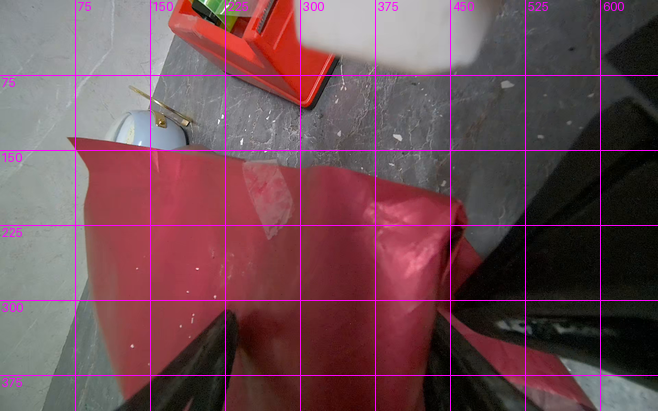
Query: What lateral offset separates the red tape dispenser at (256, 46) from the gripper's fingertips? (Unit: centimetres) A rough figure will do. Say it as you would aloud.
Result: four centimetres to the left
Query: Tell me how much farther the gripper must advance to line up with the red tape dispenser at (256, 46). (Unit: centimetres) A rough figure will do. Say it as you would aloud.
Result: eleven centimetres
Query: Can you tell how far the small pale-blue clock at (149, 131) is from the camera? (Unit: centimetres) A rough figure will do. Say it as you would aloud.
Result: twenty-five centimetres
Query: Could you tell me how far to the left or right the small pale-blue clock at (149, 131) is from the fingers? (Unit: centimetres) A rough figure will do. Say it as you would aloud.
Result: nineteen centimetres to the left
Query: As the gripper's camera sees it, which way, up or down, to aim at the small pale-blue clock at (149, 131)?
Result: up
